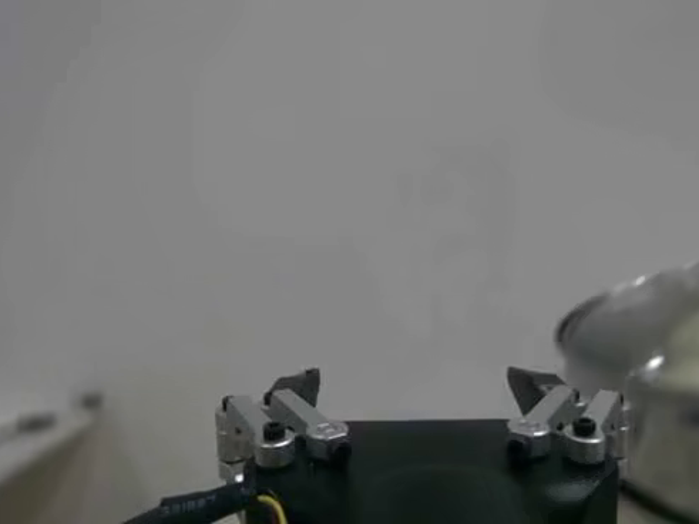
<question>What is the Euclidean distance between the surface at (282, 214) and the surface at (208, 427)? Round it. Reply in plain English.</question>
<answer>It comes to 28 cm.</answer>
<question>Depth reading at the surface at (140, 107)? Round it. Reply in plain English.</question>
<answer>About 59 cm.</answer>
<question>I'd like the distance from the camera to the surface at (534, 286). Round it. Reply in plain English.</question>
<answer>Maybe 57 cm.</answer>
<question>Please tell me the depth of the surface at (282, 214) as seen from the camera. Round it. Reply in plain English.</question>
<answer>The camera is 58 cm from the surface at (282, 214).</answer>
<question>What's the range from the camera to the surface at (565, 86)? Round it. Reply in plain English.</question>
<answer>Maybe 55 cm.</answer>
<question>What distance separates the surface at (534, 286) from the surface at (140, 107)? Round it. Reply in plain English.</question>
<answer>53 cm or so.</answer>
